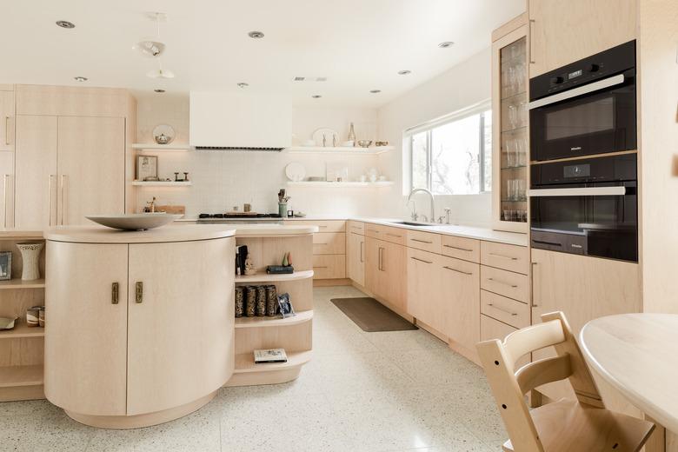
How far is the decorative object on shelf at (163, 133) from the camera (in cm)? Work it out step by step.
Opposite edges: (152, 134), (174, 134)
True span ≈ 30.0 cm
Span in the image = 174 − 152 = 22 px
Focal length ≈ 440 px
Depth = focal length × true span ÷ span in the image = 440 × 30.0 ÷ 22 = 600.0 cm
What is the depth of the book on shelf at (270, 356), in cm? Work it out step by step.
Opposite edges: (253, 356), (287, 355)
True span ≈ 20.5 cm
Span in the image = √((287 − 253)² + (356 − 355)²) = 34 px
Depth = focal length × true span ÷ span in the image = 440 × 20.5 ÷ 34 = 265.3 cm
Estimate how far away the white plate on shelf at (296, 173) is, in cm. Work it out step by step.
Opposite edges: (284, 171), (306, 171)
True span ≈ 31.5 cm
Span in the image = 306 − 284 = 22 px
Depth = focal length × true span ÷ span in the image = 440 × 31.5 ÷ 22 = 630.0 cm
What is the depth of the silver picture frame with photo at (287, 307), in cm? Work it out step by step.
Opposite edges: (282, 293), (287, 317)
True span ≈ 15.6 cm
Span in the image = √((287 − 282)² + (317 − 293)²) = 25 px
Depth = focal length × true span ÷ span in the image = 440 × 15.6 ÷ 25 = 274.6 cm
